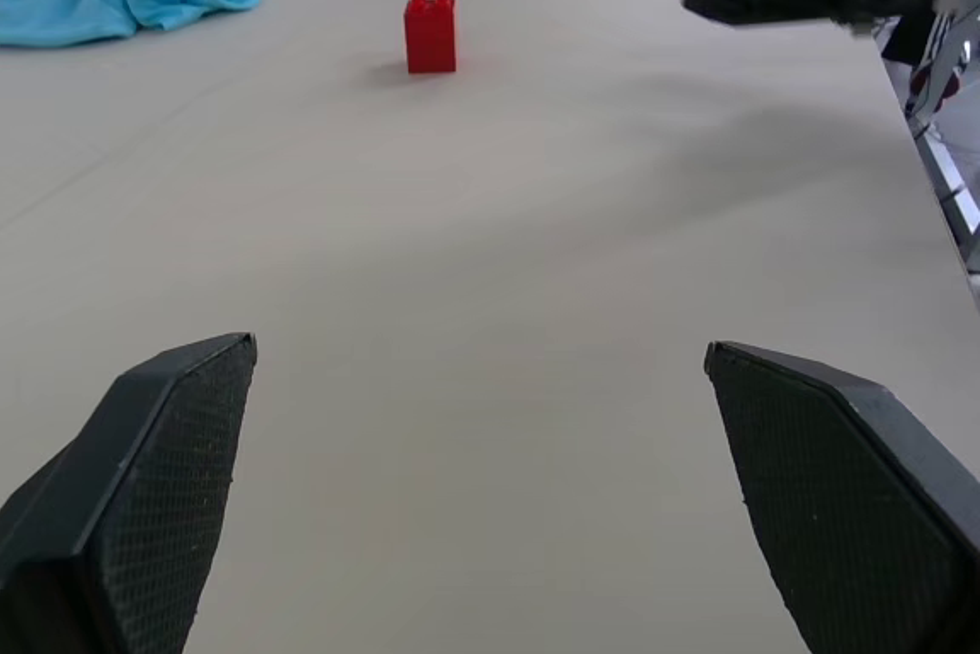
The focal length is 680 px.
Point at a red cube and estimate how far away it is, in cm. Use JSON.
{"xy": [429, 17], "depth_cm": 43.6}
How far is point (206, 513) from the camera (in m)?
0.081
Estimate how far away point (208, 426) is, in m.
0.082
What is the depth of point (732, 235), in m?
0.281
